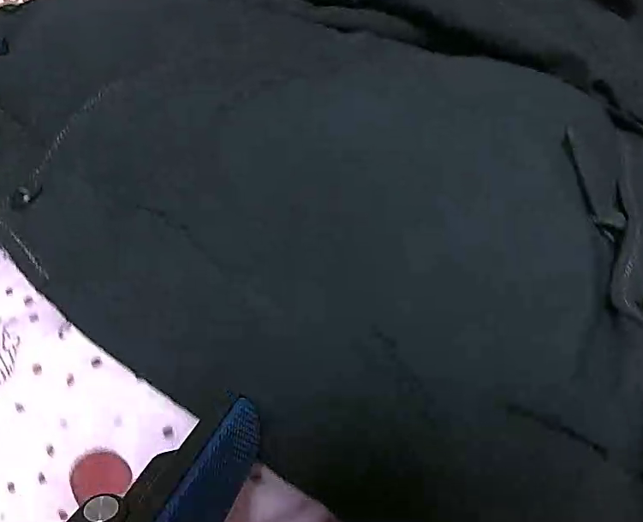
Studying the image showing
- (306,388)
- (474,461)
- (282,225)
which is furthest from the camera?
(282,225)

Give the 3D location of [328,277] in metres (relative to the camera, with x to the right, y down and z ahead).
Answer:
(0.002, 0.005, 0.154)

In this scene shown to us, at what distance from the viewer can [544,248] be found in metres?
0.153

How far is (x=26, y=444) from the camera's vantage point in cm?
14.6

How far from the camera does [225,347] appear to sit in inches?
5.81

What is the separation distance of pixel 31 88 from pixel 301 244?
188mm

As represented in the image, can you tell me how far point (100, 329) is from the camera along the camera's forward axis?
161mm

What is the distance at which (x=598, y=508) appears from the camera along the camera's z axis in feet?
0.321

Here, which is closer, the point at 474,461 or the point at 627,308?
the point at 474,461

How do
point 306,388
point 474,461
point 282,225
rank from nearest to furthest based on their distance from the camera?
point 474,461 → point 306,388 → point 282,225

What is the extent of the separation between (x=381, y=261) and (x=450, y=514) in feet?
0.244

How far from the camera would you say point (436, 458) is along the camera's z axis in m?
0.116

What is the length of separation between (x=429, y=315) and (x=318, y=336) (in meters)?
0.030

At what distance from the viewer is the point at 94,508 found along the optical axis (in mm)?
80

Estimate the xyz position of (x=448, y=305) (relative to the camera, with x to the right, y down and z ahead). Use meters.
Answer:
(0.034, 0.012, 0.142)

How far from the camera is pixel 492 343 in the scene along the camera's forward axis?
0.133m

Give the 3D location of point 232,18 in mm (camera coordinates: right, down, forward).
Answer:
(-57, -135, 278)

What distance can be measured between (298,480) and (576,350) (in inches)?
3.18

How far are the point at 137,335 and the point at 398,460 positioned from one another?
0.288 feet

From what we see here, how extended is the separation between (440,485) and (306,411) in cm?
3.8

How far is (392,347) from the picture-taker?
0.136m

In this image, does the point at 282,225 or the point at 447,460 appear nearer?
the point at 447,460
